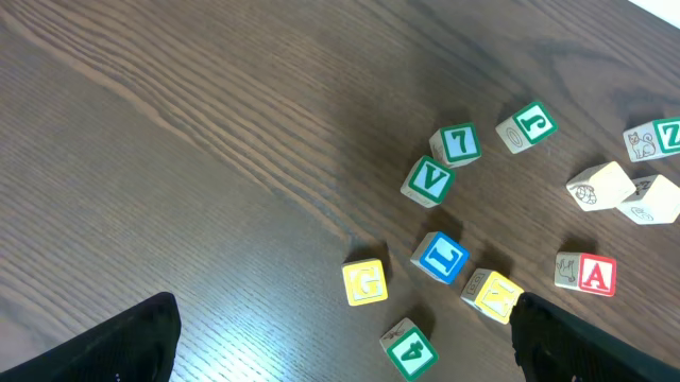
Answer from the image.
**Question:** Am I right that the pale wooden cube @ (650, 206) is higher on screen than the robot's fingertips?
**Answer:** yes

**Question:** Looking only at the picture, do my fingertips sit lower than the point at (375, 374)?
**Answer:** no

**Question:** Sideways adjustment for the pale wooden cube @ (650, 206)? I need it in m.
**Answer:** 0.253 m right

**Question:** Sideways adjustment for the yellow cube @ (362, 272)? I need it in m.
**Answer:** 0.016 m right

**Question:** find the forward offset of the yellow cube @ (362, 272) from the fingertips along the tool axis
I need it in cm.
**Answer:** 13.8 cm

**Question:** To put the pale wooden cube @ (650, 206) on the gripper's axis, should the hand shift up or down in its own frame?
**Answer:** down

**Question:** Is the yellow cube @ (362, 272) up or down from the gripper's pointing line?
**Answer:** down

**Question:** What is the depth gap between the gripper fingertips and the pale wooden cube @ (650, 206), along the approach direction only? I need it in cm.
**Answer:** 17.6 cm

